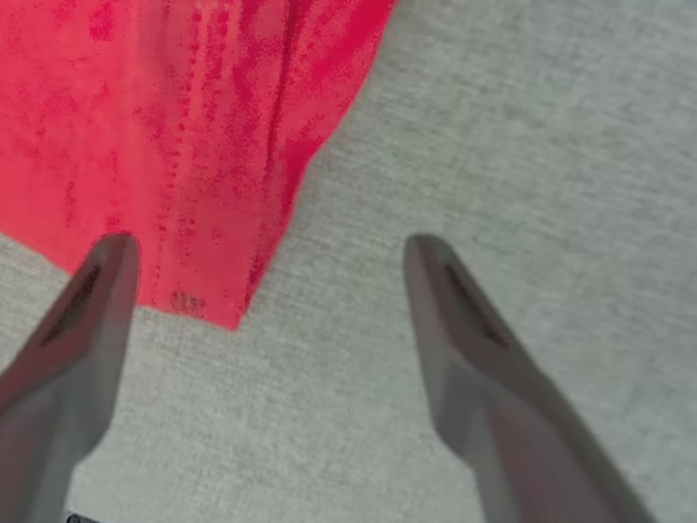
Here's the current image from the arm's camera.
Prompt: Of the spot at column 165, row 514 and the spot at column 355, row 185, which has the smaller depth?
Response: the spot at column 355, row 185

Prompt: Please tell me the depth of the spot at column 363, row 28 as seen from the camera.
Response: about 121 mm

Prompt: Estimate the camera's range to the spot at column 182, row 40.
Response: about 118 mm

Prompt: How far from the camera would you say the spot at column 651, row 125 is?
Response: about 132 mm

